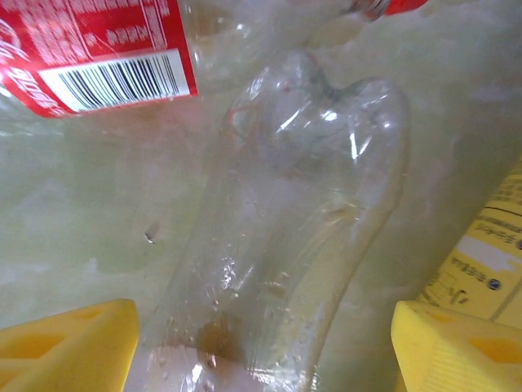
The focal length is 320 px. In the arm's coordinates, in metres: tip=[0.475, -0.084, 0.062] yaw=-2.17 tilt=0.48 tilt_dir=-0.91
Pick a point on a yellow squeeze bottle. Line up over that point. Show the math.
Yellow squeeze bottle: pixel (481, 261)
Going straight down, the gripper lands at: (249, 259)
Offset right in the image ≈ 0.078 m
Offset up in the image ≈ 0.007 m
Image right, in the arm's axes = (cos(yaw), sin(yaw)) = (cos(-2.17), sin(-2.17)) = (-0.564, -0.826)
Image up, in the arm's axes = (-sin(yaw), cos(yaw)) = (0.826, -0.564)
Move = offset right × image right + offset up × image up = 0.078 × (-0.564, -0.826) + 0.007 × (0.826, -0.564) = (-0.038, -0.068) m
Goal = tip + move = (0.475, -0.084) + (-0.038, -0.068) = (0.437, -0.152) m
Distance to move = √((-0.038)² + (-0.068)²) = 0.078 m
Lined up before the move (within 0.02 m)? 0.078 ≥ 0.02, so no
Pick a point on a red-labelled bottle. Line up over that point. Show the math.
Red-labelled bottle: pixel (98, 49)
Going straight down, the gripper lands at: (249, 259)
Offset right in the image ≈ -0.042 m
Offset up in the image ≈ 0.066 m
Image right, in the arm's axes = (cos(yaw), sin(yaw)) = (cos(-2.17), sin(-2.17)) = (-0.564, -0.826)
Image up, in the arm's axes = (-sin(yaw), cos(yaw)) = (0.826, -0.564)
Move = offset right × image right + offset up × image up = -0.042 × (-0.564, -0.826) + 0.066 × (0.826, -0.564) = (0.078, -0.003) m
Goal = tip + move = (0.475, -0.084) + (0.078, -0.003) = (0.553, -0.087) m
Distance to move = √(0.078² + (-0.003)²) = 0.078 m
Lined up before the move (within 0.02 m)? 0.078 ≥ 0.02, so no
